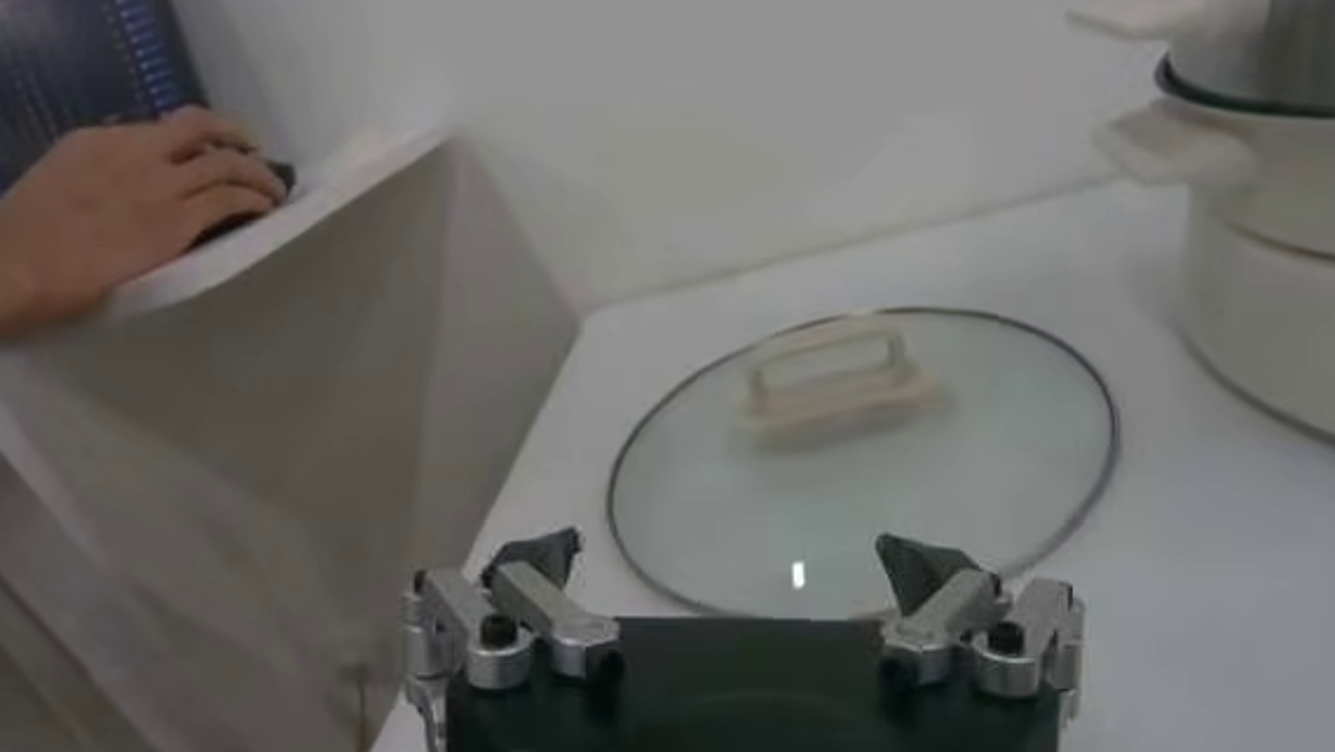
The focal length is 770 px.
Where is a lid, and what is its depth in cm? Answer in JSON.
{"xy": [919, 425], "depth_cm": 42.6}
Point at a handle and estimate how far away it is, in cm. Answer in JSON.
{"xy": [1169, 151], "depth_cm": 32.5}
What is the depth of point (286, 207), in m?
0.461
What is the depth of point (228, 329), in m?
0.782
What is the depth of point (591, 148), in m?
0.665
